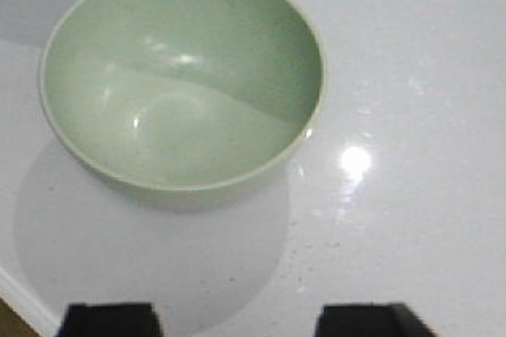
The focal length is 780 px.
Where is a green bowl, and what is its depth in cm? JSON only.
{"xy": [184, 71], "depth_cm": 41.9}
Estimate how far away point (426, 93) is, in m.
0.433
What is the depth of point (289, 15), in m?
0.384
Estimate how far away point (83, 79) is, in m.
0.388
